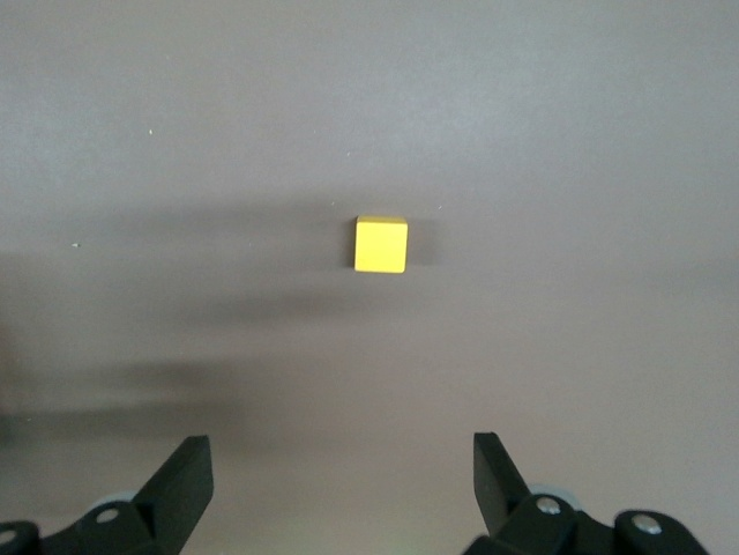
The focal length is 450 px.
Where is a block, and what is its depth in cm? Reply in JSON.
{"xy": [380, 244], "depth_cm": 45.2}
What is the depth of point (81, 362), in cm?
52.8
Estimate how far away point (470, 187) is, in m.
0.47
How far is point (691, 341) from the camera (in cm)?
52.1
